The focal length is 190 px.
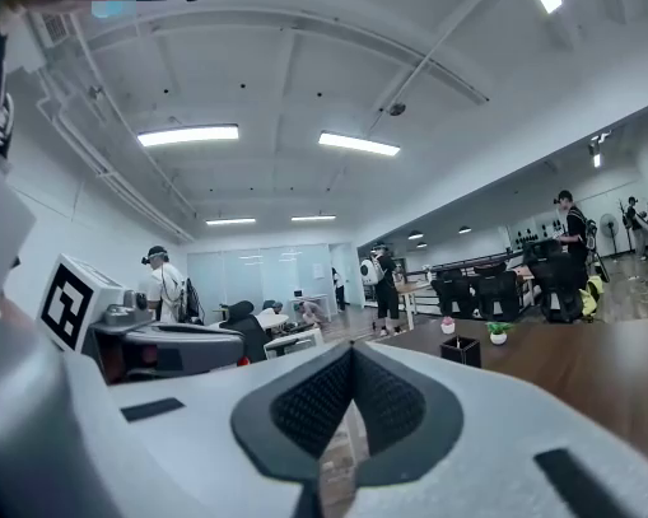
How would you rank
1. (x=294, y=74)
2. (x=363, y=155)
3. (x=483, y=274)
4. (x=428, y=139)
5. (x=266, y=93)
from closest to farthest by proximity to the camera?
(x=483, y=274), (x=294, y=74), (x=266, y=93), (x=428, y=139), (x=363, y=155)

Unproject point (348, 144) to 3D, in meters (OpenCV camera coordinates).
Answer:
(0.291, -1.533, 2.300)

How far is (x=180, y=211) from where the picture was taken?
197.73 inches

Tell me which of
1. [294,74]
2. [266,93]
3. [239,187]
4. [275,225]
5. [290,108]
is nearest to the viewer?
[294,74]

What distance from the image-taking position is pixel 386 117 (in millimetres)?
2605

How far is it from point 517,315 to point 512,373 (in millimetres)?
1982

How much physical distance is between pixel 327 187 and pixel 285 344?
4.879 metres

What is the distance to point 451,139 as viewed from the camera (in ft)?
8.533

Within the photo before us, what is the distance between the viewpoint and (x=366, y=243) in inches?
239.73

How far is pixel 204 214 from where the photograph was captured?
18.540 feet

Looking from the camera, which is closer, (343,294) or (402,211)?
(402,211)

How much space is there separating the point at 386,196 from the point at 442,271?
325.1cm

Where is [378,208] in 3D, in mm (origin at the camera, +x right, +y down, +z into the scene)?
(1583, -1494, 5314)

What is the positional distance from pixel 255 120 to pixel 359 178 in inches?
122.08

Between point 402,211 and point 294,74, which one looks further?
point 402,211

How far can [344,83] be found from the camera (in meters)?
2.103

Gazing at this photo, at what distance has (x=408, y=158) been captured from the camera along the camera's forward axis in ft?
12.308

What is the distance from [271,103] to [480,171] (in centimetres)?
344.5

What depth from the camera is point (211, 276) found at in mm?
5515

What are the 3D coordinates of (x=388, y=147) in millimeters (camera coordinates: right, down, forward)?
(897, -1610, 2379)

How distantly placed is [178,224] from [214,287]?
2088mm

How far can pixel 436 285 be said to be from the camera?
7.535ft

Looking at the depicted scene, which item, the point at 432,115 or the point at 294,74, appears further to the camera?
the point at 432,115
